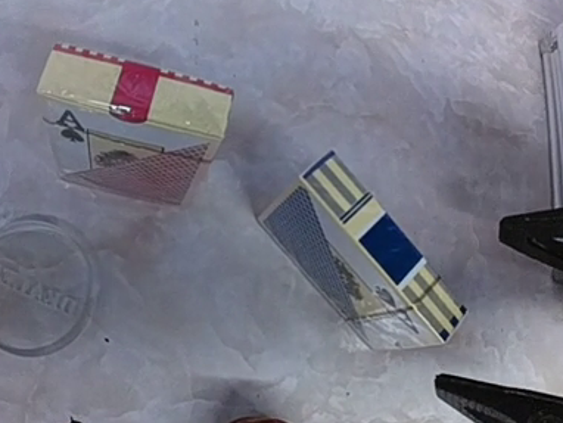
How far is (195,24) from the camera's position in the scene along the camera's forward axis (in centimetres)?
28.3

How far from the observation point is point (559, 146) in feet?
1.103

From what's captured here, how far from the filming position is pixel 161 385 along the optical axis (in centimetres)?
22.4

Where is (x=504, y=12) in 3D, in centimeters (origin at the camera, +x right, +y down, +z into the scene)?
(18.3, -16.3, 37.9)

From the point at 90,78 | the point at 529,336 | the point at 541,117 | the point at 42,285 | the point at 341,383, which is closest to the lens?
the point at 90,78

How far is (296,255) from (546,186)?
0.658 ft

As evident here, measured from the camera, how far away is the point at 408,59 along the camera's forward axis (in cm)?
32.6

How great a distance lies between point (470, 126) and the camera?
326 millimetres

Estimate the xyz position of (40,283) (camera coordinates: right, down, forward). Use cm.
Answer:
(-10.9, 3.3, 21.7)

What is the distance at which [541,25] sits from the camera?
0.392 m

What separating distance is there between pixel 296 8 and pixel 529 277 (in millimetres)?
227

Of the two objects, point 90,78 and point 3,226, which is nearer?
point 90,78

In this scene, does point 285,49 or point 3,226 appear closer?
point 3,226

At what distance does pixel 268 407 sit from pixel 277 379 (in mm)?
14

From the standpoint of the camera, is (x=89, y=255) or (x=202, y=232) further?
(x=202, y=232)

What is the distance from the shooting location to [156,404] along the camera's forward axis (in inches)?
8.71

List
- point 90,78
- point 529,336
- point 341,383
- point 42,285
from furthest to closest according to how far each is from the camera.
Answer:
point 529,336
point 341,383
point 42,285
point 90,78

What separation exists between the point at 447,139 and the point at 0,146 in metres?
0.258

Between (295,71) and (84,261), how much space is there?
0.158 m

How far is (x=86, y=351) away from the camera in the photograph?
218 mm

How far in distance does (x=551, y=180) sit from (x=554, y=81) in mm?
83

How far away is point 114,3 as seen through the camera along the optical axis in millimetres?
271

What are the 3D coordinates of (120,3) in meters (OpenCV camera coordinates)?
(-0.093, -0.118, 0.272)
